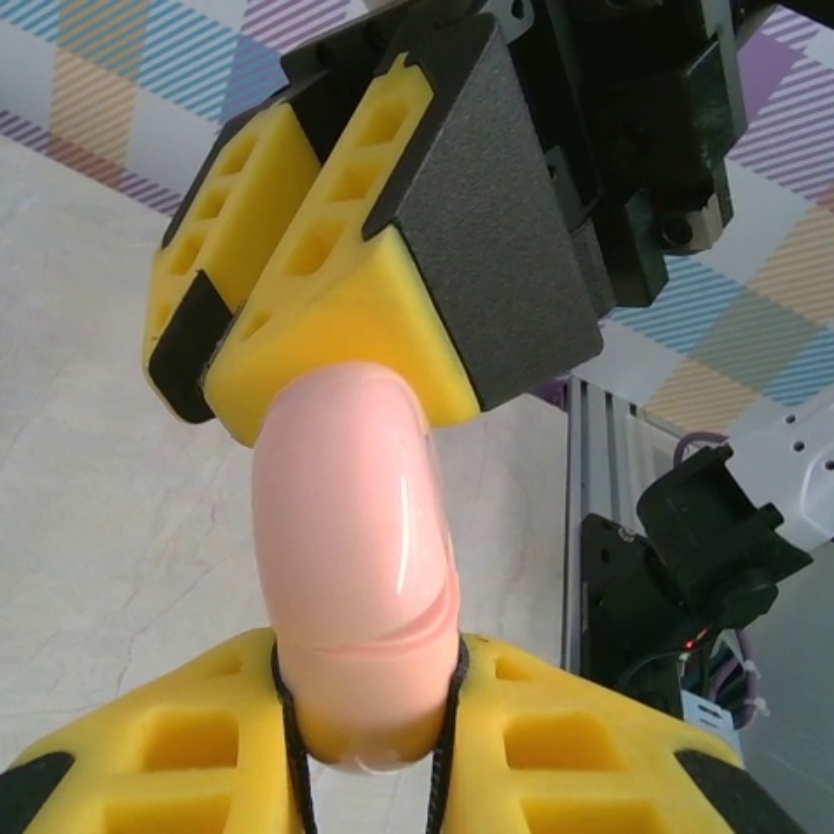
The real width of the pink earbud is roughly 2.0 centimetres.
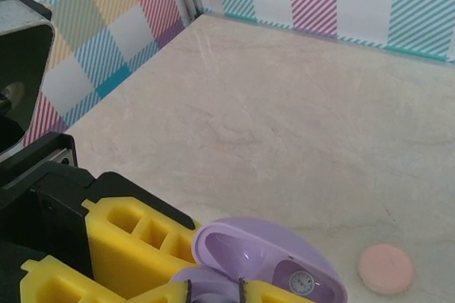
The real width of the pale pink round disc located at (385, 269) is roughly 5.0 centimetres.
